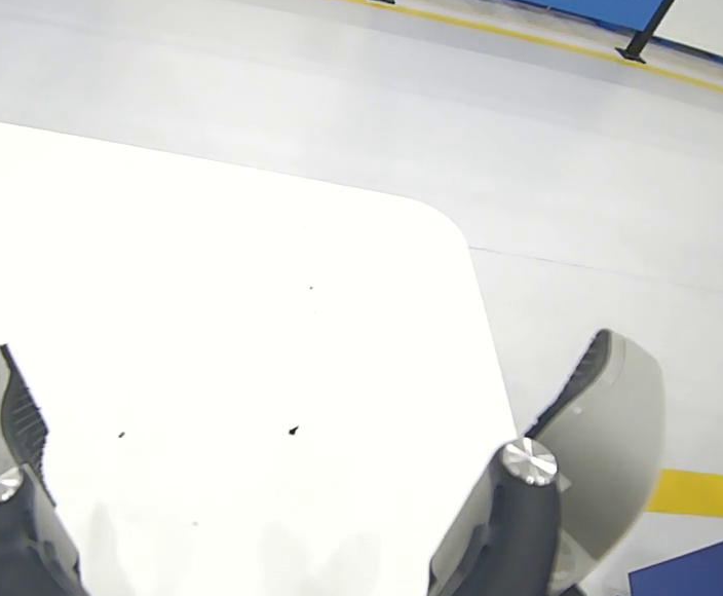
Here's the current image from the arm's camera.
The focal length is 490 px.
pixel (292,370) camera distance = 30.0 cm
pixel (651,375) distance from viewpoint = 9.6 cm
Euclidean distance pixel (229,22) to pixel (92,358) = 210.3 cm
pixel (92,358) camera range = 26.3 cm
